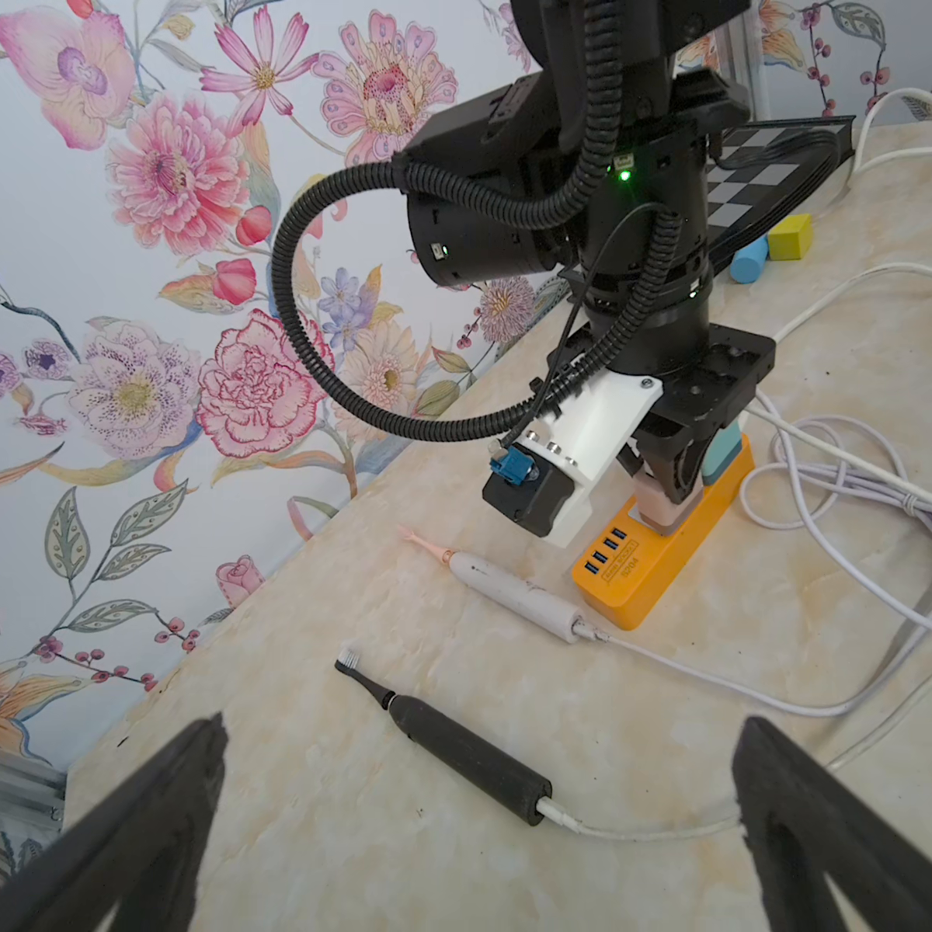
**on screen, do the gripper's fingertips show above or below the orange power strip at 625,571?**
below

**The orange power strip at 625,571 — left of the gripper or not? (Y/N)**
N

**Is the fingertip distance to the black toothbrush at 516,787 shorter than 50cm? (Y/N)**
Y

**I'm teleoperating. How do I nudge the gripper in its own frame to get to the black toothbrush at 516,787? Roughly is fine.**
right by 1in, down by 8in, forward by 5in

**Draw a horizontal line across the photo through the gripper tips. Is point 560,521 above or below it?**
above

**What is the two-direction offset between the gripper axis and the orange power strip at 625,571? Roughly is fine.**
right by 4in, down by 5in

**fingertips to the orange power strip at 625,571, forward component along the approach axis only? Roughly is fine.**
9in

